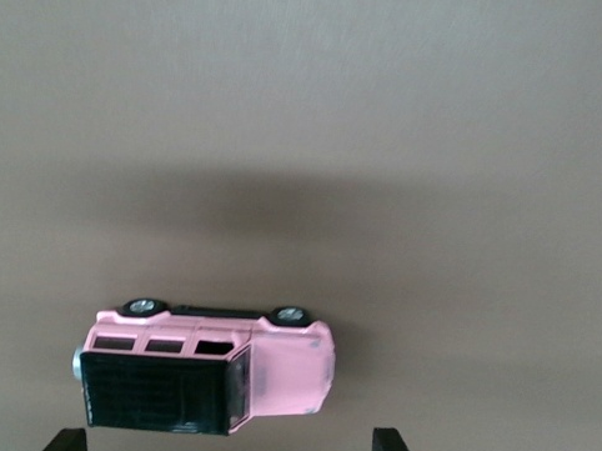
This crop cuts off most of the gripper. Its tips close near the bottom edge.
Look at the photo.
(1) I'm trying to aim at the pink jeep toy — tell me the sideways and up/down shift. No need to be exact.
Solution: Move 26 mm to the left and 4 mm up to align with the pink jeep toy.
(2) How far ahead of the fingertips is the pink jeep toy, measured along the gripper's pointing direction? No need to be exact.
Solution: 61 mm in the pointing direction.
